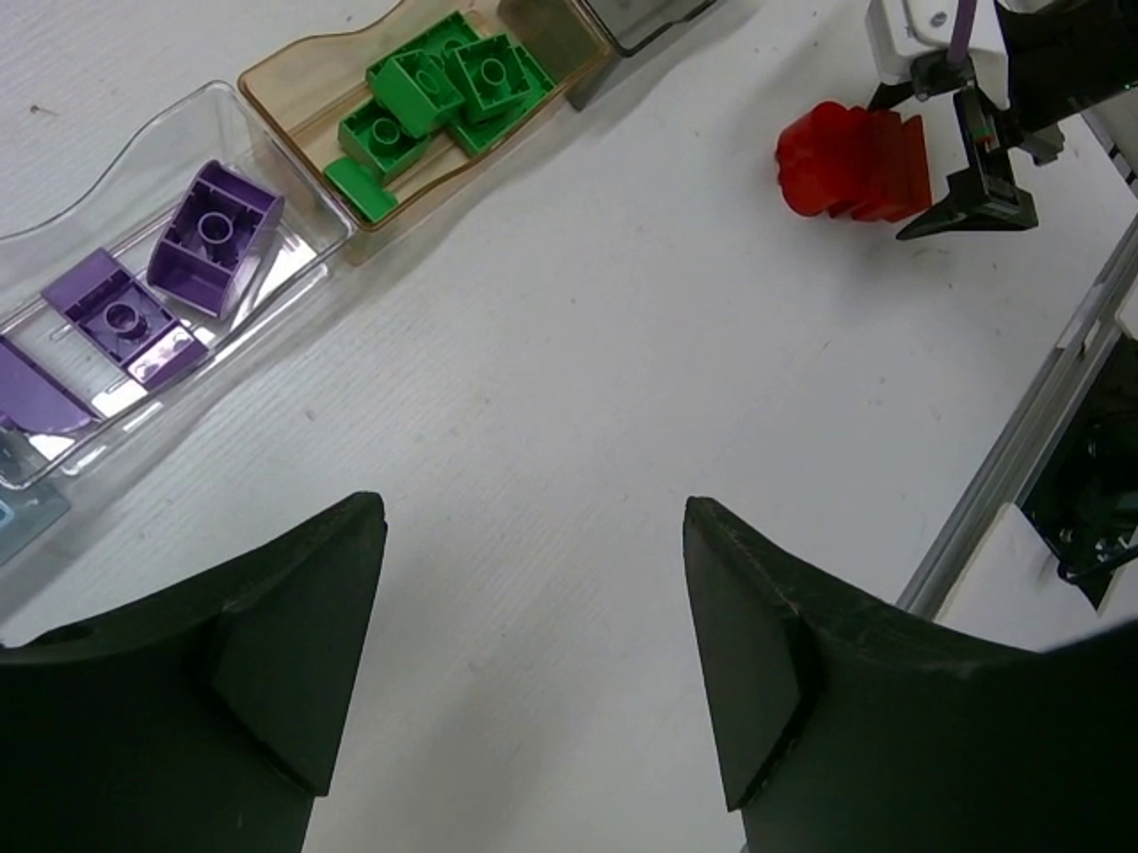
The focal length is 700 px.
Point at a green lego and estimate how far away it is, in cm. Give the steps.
Pixel: (374, 137)
Edges: (353, 114), (410, 165)
Size in the image = √((410 − 353)² + (165 − 114)²) = 76 px
Physical size ≈ 3.5 cm
Depth = focal length × physical size ÷ size in the image = 700 × 3.5 ÷ 76 = 32.2 cm
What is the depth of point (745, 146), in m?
0.448
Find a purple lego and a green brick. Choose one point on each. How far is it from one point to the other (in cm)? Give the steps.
Purple lego: pixel (216, 244), depth ≈ 29.2 cm
Green brick: pixel (345, 173), depth ≈ 31.0 cm
Difference across the image ≈ 6.1 cm
Depth difference = 31.0 − 29.2 = 1.8 cm
Straight-line distance = √(difference across the image² + depth difference²) = √(6.1² + 1.8²) = 6.4 cm
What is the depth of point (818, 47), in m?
0.477
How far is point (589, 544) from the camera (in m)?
0.389
